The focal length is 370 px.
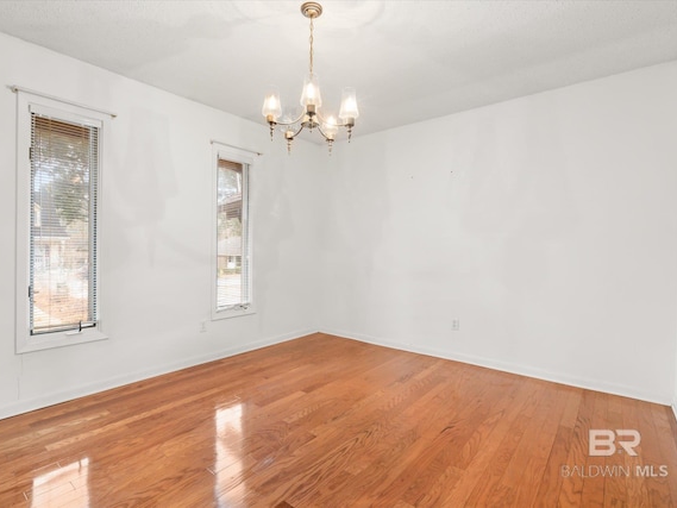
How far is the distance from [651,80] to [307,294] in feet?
14.1

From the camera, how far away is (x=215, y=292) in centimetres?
414

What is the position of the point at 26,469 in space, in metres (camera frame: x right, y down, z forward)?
(-1.78, 1.23, 2.05)

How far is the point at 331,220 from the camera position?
547cm

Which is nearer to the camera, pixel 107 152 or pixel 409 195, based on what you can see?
pixel 107 152

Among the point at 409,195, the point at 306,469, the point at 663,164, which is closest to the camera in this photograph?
the point at 306,469

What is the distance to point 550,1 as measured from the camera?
238 cm

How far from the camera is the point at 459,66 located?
10.5 feet

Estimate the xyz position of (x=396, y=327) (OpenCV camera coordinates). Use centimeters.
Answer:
(75, 95, 479)

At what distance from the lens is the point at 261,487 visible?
1.94 m

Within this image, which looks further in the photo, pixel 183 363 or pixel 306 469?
pixel 183 363

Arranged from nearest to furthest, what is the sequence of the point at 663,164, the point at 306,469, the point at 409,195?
the point at 306,469
the point at 663,164
the point at 409,195

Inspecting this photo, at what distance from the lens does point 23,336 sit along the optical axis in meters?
2.75

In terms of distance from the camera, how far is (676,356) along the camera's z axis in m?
3.09

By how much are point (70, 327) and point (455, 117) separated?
4.38 m

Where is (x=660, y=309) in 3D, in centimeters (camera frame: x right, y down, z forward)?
(269, 47, 317)

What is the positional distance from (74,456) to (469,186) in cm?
415

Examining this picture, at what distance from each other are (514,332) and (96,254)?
4093 millimetres

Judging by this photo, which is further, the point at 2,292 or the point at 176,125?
the point at 176,125

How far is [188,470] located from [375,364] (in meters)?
2.36

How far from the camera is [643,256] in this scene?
3237mm

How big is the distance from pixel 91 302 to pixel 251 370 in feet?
5.28

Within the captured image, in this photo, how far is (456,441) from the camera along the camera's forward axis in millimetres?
2463
